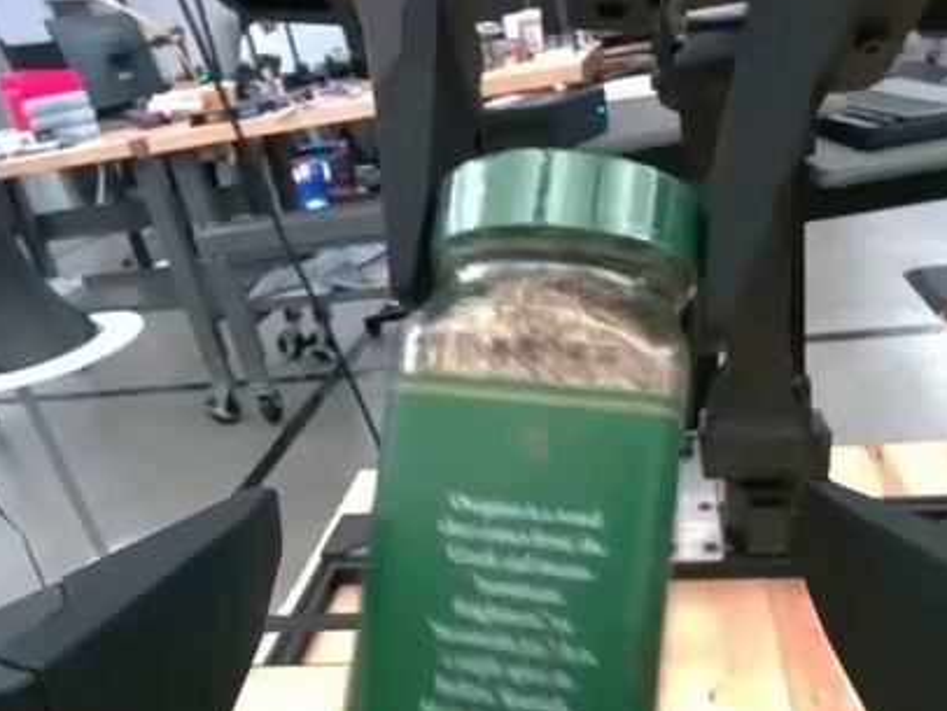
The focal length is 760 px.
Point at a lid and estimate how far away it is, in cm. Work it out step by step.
Pixel: (523, 189)
Edge pixels: (439, 191), (701, 218)
Size in the image = √((701 − 439)² + (218 − 191)²) = 263 px
Real size ≈ 4.1 cm
Depth = focal length × real size ÷ size in the image = 760 × 4.1 ÷ 263 = 11.8 cm
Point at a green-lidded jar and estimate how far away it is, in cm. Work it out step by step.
Pixel: (507, 656)
Edge pixels: (382, 467), (674, 497)
Size in the image = √((674 − 382)² + (497 − 467)²) = 294 px
Real size ≈ 3.8 cm
Depth = focal length × real size ÷ size in the image = 760 × 3.8 ÷ 294 = 9.8 cm
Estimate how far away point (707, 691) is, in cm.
51.4
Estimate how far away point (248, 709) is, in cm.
37.5
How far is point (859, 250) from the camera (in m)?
3.107
